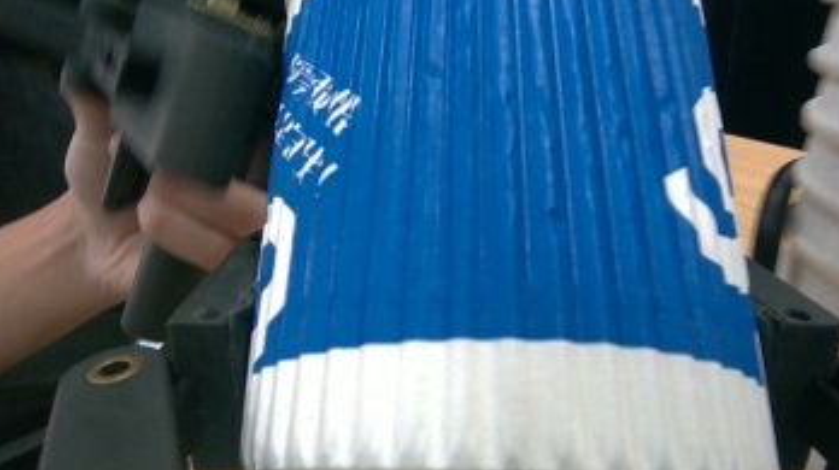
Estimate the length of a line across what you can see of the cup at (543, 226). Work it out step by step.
Actual size ≈ 6.3 cm
Edges: (266, 226), (734, 226)
Size in the image = 734 - 266 = 468 px
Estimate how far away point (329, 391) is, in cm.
6.2
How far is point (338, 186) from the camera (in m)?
0.07
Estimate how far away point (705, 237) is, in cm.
6.5
